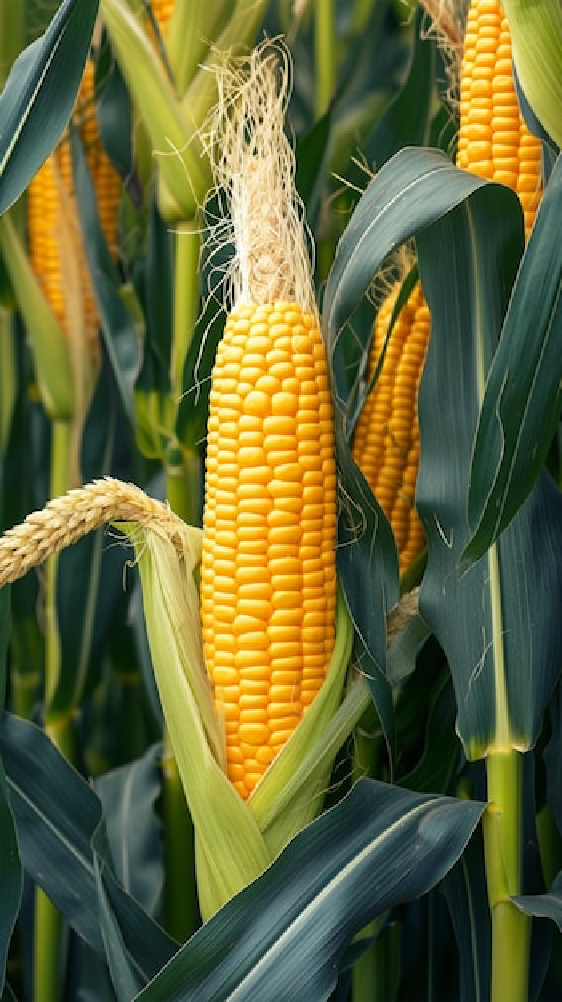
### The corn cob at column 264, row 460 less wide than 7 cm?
yep

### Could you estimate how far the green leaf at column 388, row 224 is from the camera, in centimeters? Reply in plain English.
70.0 cm.

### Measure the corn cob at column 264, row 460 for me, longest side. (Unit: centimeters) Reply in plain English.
It comes to about 27.9 cm.

